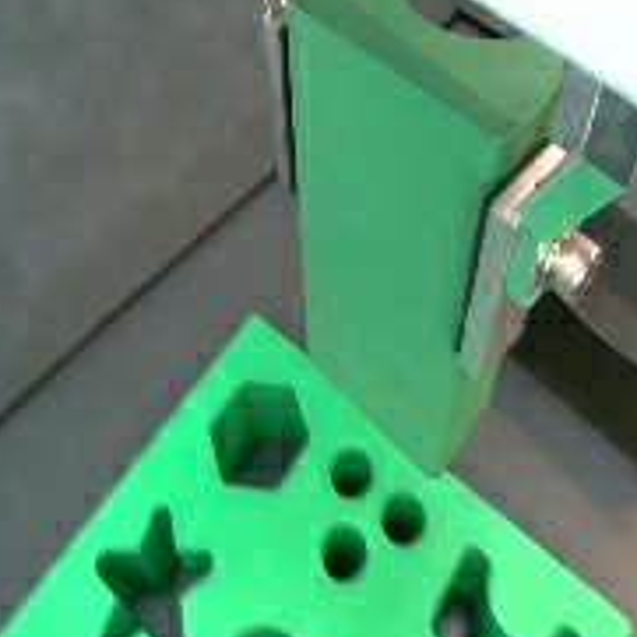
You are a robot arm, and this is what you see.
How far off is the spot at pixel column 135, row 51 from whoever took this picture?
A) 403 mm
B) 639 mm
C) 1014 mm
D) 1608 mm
A
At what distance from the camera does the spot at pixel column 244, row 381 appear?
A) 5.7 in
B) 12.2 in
B
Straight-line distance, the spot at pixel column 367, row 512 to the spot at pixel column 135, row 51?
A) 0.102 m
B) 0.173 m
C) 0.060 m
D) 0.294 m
D
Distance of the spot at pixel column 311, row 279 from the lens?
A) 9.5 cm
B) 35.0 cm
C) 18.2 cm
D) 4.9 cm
C
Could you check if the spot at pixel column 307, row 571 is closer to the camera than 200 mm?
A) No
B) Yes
A
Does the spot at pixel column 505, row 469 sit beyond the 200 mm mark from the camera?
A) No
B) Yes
B
